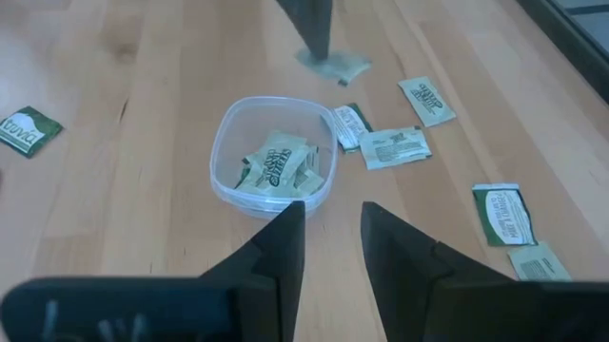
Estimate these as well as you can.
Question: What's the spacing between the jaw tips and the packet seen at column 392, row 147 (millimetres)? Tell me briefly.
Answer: Something like 183mm.

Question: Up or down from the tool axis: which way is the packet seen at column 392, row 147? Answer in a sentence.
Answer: Shift down.

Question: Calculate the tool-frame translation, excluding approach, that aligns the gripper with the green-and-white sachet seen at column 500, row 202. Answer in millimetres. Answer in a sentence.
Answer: It's 149mm to the right and 57mm down.

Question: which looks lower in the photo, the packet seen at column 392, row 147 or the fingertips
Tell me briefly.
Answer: The fingertips are lower in the photo.

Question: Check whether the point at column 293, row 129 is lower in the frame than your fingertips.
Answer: No.

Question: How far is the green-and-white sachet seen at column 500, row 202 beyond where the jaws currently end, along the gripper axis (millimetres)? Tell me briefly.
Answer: Still 128mm.

